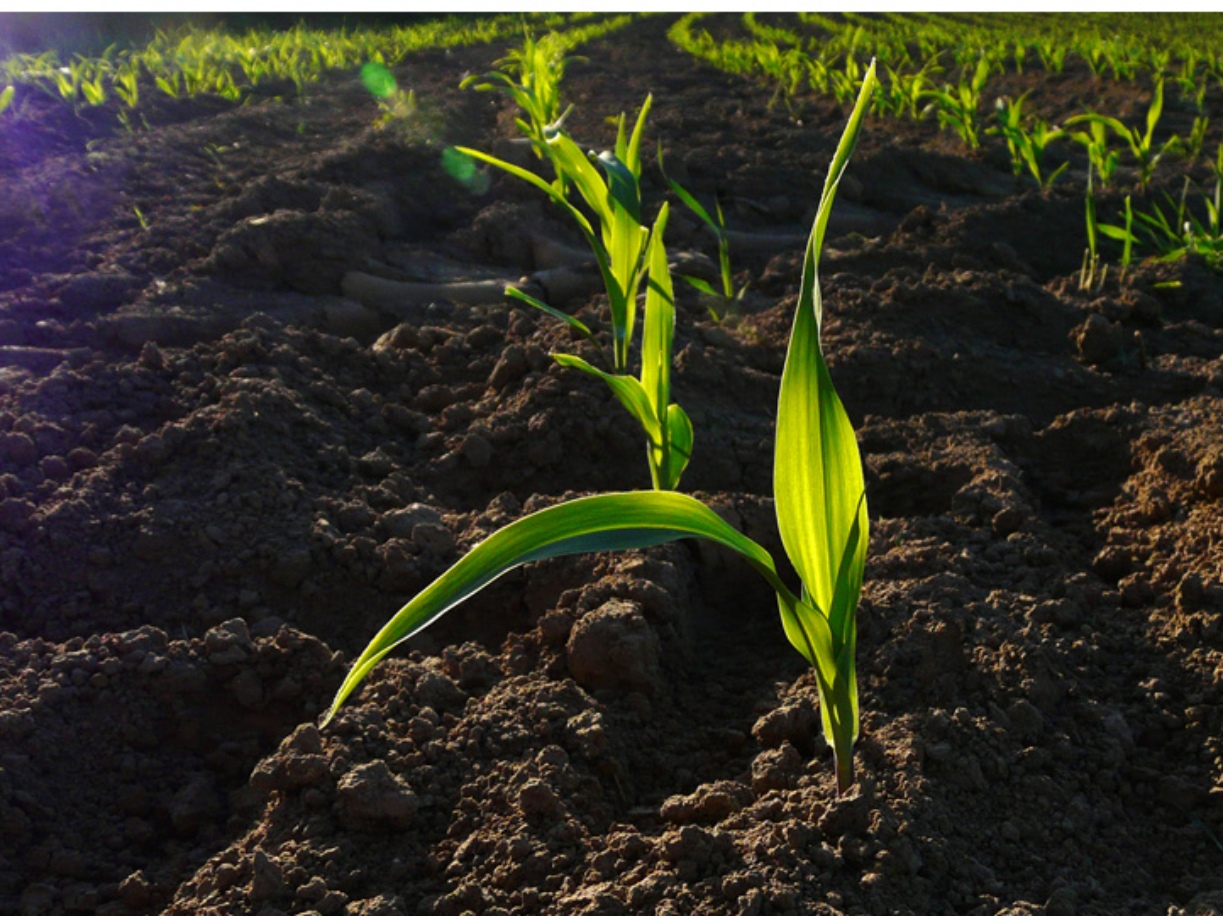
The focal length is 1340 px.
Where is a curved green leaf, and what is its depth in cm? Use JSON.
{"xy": [556, 542], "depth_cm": 28.6}
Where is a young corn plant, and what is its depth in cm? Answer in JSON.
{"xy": [675, 515], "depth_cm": 30.3}
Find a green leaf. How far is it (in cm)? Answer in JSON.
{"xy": [817, 420], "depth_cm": 32.0}
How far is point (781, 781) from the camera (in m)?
0.370
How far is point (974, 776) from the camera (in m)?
0.372
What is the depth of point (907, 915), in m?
0.329
